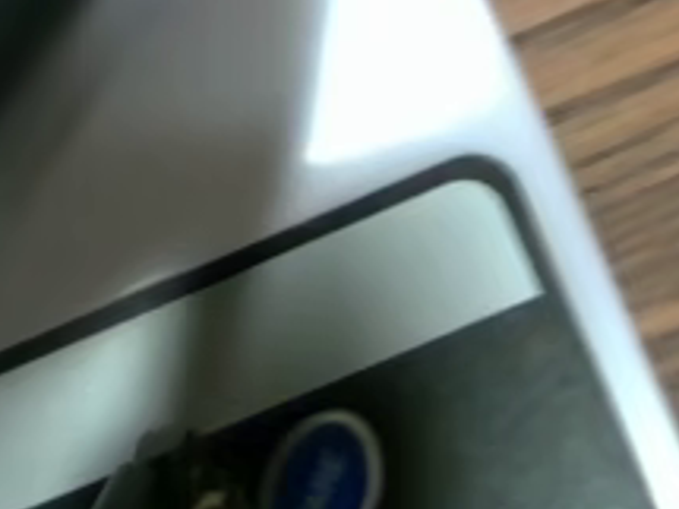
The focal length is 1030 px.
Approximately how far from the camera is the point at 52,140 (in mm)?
101

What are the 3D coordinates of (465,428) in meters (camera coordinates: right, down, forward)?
(0.012, 0.017, 0.105)

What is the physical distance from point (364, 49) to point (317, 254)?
0.02 meters

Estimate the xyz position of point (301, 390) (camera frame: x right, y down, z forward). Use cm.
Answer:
(-0.4, 1.3, 10.3)

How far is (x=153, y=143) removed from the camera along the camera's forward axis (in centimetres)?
10.2

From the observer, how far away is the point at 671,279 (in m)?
0.12

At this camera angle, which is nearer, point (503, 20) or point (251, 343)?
point (251, 343)

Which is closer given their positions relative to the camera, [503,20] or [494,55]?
[494,55]

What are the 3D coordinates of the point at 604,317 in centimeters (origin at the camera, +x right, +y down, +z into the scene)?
(2.5, 0.6, 10.5)

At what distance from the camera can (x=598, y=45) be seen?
12.5 cm

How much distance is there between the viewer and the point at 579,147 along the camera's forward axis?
0.410 feet

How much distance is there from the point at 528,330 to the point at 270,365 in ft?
0.08

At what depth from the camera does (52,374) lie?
0.333 ft

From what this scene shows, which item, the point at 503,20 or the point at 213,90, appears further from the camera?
the point at 503,20

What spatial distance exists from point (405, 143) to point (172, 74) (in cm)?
2.4

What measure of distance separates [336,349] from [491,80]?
3.1 centimetres

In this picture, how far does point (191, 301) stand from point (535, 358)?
0.112ft

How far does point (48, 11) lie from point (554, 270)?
5.7cm

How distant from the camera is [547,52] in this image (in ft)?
0.41

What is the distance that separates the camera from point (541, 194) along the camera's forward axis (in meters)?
0.10

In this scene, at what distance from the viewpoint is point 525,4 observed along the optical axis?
4.92 inches
